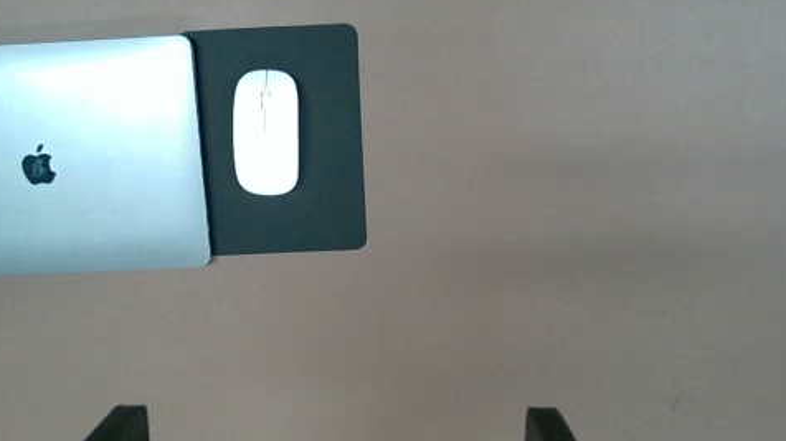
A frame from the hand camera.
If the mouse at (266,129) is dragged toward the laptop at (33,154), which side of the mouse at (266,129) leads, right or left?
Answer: Left.
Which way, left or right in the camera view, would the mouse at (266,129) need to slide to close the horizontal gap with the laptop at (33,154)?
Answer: Left.
